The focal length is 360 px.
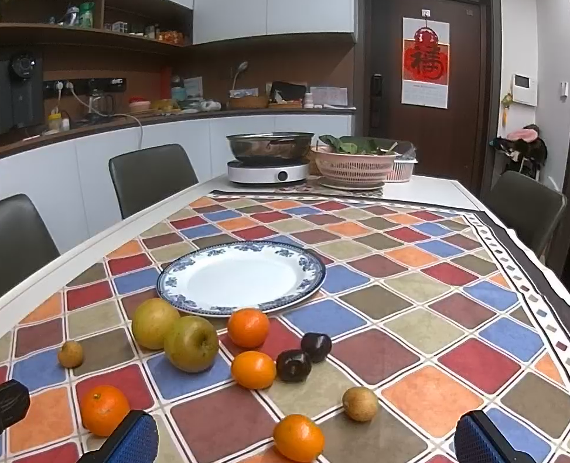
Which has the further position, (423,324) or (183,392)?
(423,324)

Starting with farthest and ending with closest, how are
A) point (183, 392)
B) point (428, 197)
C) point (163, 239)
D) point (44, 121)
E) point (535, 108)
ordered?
1. point (535, 108)
2. point (44, 121)
3. point (428, 197)
4. point (163, 239)
5. point (183, 392)

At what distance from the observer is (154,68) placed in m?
2.224

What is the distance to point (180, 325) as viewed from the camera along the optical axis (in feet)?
0.953

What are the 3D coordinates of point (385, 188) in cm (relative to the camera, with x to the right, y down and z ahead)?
(29.3, -13.3, 103.6)

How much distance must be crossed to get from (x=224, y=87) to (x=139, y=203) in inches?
65.01

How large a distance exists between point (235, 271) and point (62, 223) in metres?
0.983

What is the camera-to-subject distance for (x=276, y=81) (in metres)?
2.322

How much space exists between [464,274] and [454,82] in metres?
2.271

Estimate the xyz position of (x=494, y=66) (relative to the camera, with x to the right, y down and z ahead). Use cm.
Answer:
(134.1, -118.7, 195.0)

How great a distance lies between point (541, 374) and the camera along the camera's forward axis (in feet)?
0.874

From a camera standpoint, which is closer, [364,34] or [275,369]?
[275,369]

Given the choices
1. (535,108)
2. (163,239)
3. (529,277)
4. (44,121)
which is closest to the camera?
(529,277)

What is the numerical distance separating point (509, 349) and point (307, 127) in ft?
6.462

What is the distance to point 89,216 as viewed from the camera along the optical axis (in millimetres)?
1270

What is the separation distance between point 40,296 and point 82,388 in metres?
0.259

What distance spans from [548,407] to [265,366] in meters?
0.253

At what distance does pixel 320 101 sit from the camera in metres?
2.284

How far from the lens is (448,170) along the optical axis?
2409 millimetres

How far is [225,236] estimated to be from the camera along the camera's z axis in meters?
0.639

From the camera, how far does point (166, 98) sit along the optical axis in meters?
2.413

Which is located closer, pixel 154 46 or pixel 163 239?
pixel 163 239

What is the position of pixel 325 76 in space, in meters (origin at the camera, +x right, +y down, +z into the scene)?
(0.249, -1.048, 2.251)
